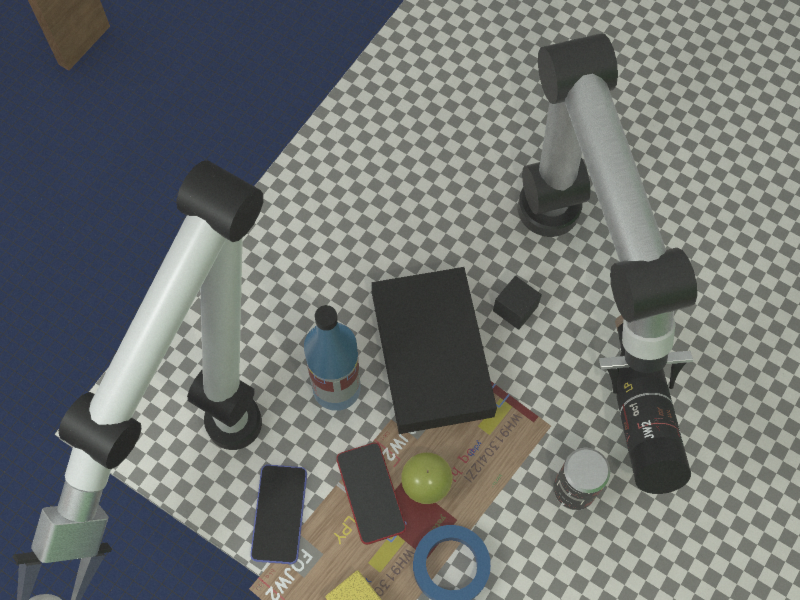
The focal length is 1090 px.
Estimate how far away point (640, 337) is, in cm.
147.0
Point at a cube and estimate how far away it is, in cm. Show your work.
Pixel: (517, 302)
Edges: (504, 319), (529, 286)
Size in pixels = √((529 − 504)² + (319 − 286)²) = 41 px
Actual size ≈ 6.8 cm
Distance = focal length × actual size / size in pixels = 1090 × 6.8 / 41 = 180.8 cm
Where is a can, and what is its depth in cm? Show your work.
Pixel: (581, 478)
Edges: (562, 467), (601, 490)
Size in pixels = √((601 − 562)² + (490 − 467)²) = 45 px
Actual size ≈ 6.2 cm
Distance = focal length × actual size / size in pixels = 1090 × 6.2 / 45 = 150.2 cm
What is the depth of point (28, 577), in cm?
132.8
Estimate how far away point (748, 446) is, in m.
1.688
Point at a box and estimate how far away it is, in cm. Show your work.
Pixel: (433, 350)
Edges: (419, 274), (448, 425)
Size in pixels = √((448 − 419)² + (425 − 274)²) = 154 px
Actual size ≈ 24.8 cm
Distance = focal length × actual size / size in pixels = 1090 × 24.8 / 154 = 175.5 cm
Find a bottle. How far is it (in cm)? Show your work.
Pixel: (651, 429)
Edges: (639, 372), (666, 492)
Size in pixels = √((666 − 639)² + (492 − 372)²) = 123 px
Actual size ≈ 17.6 cm
Distance = focal length × actual size / size in pixels = 1090 × 17.6 / 123 = 156.0 cm
